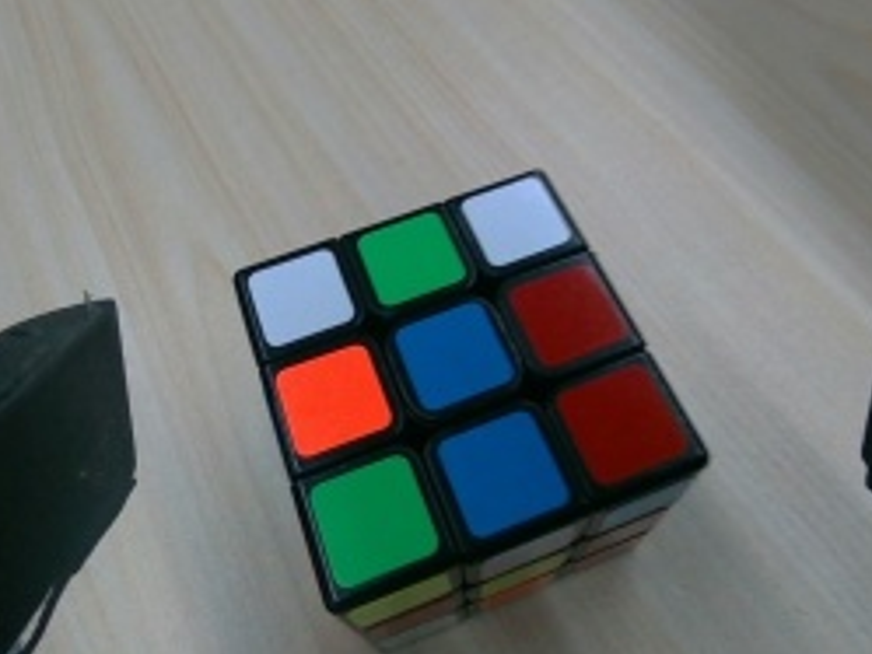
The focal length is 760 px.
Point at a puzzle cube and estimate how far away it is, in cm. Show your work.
Pixel: (495, 456)
Edge pixels: (288, 468), (642, 343)
Span in the image = sqrt((642 - 288)^2 + (468 - 343)^2) = 375 px
Actual span: about 5.6 cm
Depth = focal length * actual span / span in the image = 760 * 5.6 / 375 = 11.3 cm
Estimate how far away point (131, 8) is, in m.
0.25
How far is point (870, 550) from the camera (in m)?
0.15
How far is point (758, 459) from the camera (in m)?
0.16
